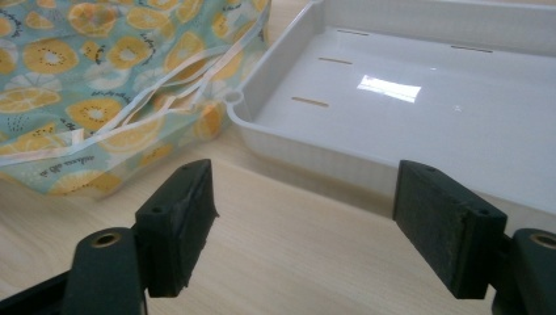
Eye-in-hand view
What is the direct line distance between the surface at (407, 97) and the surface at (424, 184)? 0.187m
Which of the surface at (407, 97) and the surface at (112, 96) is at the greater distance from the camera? the surface at (112, 96)
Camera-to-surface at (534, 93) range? 0.233m
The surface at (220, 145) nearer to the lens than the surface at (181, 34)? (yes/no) yes
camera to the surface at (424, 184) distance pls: 0.084m
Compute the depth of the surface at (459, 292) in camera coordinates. 0.071m
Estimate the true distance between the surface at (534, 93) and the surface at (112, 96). 0.385m
